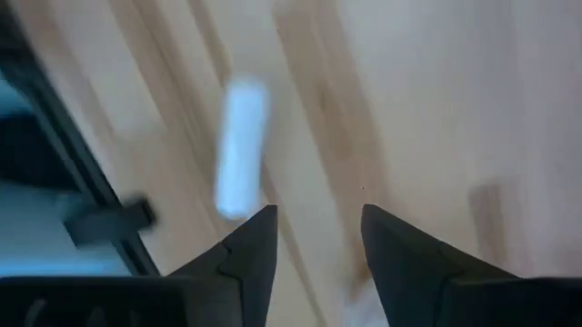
Operator: Point to a small white packet, then give the depth in cm.
Robot: (x=241, y=147), 18 centimetres
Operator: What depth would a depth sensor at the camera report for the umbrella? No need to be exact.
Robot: I can't find the umbrella in this picture.
Operator: Estimate the camera's range to the surface at (x=396, y=136). No need to be exact.
Robot: 20 centimetres
